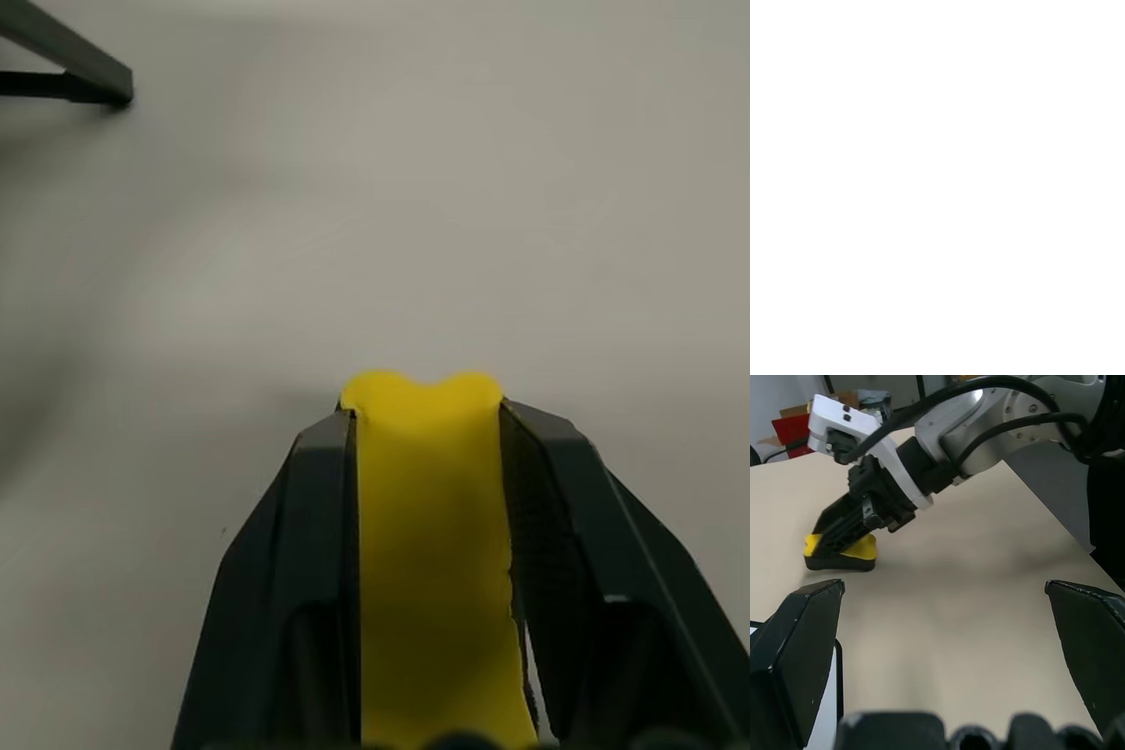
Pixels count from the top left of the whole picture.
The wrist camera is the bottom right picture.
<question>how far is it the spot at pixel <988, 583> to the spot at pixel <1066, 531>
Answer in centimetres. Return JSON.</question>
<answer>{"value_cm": 10.6}</answer>
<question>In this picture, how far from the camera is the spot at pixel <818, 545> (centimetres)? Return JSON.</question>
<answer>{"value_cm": 27.1}</answer>
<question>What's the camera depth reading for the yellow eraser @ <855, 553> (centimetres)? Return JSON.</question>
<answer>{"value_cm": 28.7}</answer>
